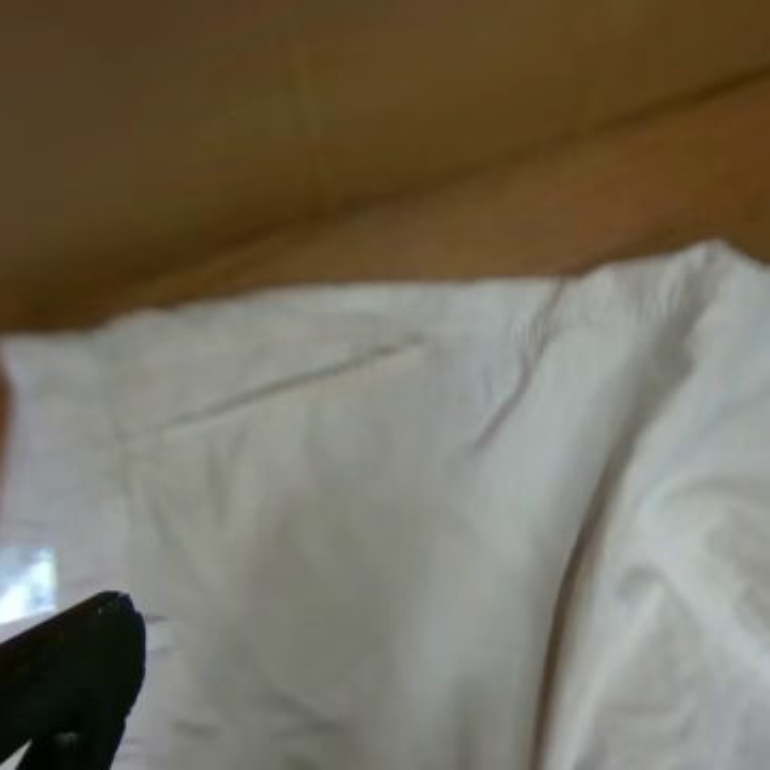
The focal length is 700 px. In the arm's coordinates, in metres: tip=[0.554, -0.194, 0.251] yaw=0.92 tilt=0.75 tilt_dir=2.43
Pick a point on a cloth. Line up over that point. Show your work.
Cloth: pixel (478, 514)
Spot straight below the gripper: (441, 606)
Error right in the picture ~ 0.017 m
Error up in the picture ~ 0.045 m
Picture right, in the arm's axes = (cos(yaw), sin(yaw)) = (cos(0.92), sin(0.92)) = (0.606, 0.796)
Picture up, in the arm's axes = (-sin(yaw), cos(yaw)) = (-0.796, 0.606)
Move = error right * picture right + error up * picture up = 0.017 * (0.606, 0.796) + 0.045 * (-0.796, 0.606) = (-0.026, 0.041) m
Target = tip + move = (0.554, -0.194) + (-0.026, 0.041) = (0.528, -0.153) m
Distance to move = sqrt((-0.026)**2 + 0.041**2) = 0.049 m
Already lined up (within 0.02 m)? 0.049 >= 0.02, so no
